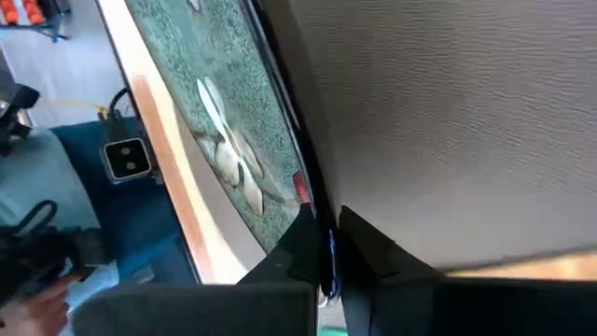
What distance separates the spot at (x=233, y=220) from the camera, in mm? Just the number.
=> 288
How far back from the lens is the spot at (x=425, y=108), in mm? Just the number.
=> 138
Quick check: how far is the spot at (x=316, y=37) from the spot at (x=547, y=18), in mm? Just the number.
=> 100
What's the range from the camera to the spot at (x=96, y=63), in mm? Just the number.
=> 1852
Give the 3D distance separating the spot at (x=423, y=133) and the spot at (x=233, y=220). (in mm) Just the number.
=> 200
